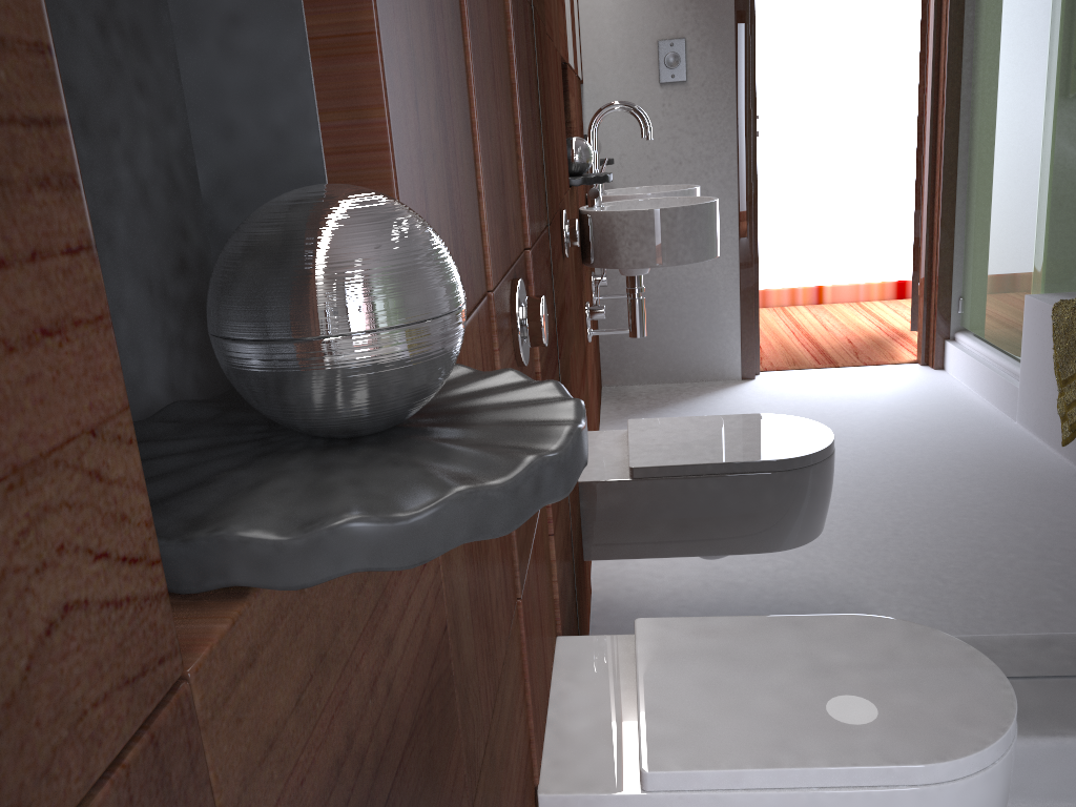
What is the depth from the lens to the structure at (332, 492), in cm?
40.1
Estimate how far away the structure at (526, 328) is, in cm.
103.0
